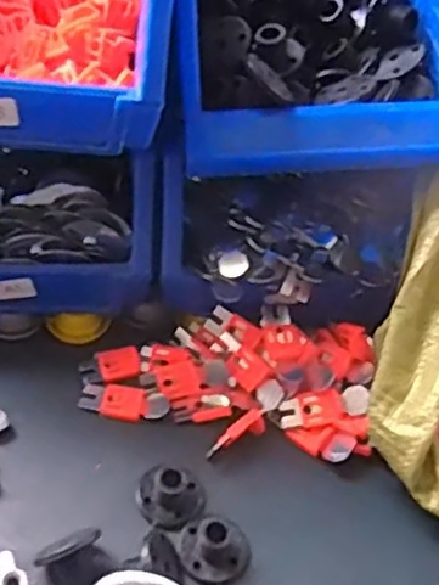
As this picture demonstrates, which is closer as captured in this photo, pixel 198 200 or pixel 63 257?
pixel 63 257

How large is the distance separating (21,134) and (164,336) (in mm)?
207

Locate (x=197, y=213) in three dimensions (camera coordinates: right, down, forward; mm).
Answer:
(-18, -63, 590)

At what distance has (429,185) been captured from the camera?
513mm

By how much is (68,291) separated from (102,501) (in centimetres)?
15.2

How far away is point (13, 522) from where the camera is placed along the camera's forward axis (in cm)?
46.7

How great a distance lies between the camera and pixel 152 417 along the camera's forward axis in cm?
53.2

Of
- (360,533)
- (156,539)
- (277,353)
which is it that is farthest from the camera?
(277,353)

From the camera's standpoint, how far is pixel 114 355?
0.559 meters

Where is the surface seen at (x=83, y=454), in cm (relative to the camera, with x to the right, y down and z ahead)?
(-9.4, 11.1, 50.9)

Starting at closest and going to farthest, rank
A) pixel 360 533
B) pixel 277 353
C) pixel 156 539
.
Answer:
pixel 156 539
pixel 360 533
pixel 277 353

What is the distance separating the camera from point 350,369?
548 mm

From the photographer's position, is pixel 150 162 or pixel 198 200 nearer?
pixel 150 162

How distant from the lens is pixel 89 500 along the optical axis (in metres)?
0.482

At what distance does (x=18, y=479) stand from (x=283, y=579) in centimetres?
18.3

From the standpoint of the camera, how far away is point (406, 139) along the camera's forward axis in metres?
0.487

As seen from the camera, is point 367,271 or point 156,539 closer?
point 156,539

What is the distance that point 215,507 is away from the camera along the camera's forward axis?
49.3 centimetres

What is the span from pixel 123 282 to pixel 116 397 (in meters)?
0.083

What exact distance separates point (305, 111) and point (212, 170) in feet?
0.234

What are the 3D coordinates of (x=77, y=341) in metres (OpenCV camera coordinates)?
(-0.110, 0.038, 0.570)

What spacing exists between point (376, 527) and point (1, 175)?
374mm

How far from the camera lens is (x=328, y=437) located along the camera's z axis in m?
0.525
